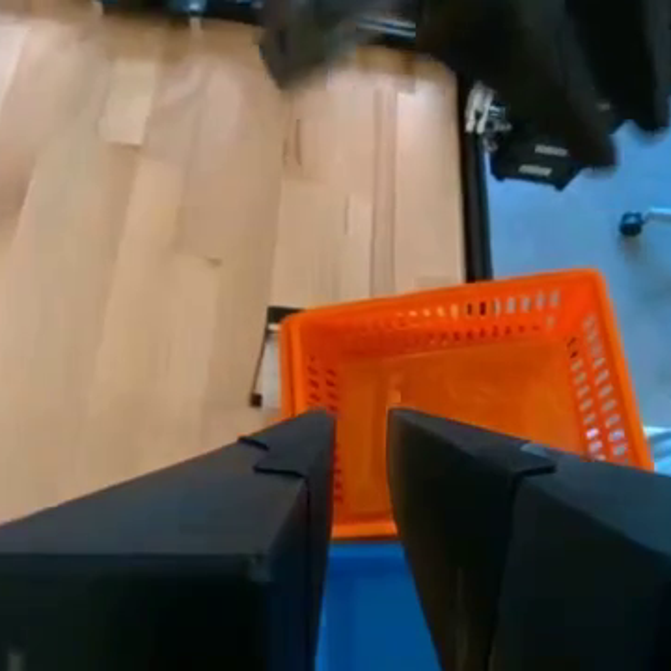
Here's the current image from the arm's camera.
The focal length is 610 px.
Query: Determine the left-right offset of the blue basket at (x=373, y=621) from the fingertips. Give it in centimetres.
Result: Right 2.6 cm.
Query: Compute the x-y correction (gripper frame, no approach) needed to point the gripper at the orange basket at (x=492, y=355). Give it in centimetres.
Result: Right 10.4 cm; down 7.6 cm.
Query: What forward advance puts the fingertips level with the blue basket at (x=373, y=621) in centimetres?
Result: 13.7 cm.
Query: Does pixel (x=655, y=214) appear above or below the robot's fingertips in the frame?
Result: Above.
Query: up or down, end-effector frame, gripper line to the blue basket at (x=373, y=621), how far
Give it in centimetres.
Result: Down 17.8 cm.
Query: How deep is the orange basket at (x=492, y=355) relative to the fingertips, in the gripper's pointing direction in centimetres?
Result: 24.0 cm.
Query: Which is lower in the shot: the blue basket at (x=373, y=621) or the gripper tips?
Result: The blue basket at (x=373, y=621).
